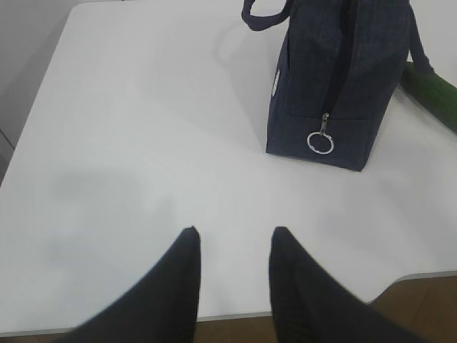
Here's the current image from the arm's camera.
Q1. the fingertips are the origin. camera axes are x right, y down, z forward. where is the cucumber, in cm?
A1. (19.2, -10.2, 22.1)

